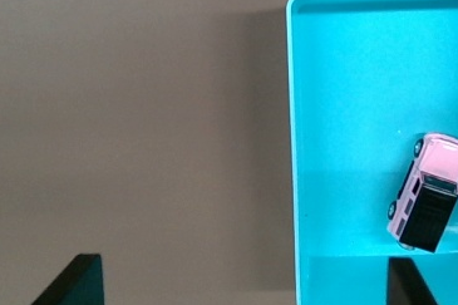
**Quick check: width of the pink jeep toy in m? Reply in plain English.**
My estimate is 0.056 m.

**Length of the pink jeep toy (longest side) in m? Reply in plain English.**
Somewhere around 0.128 m.

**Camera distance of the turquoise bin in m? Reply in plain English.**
It's roughly 0.541 m from the lens.

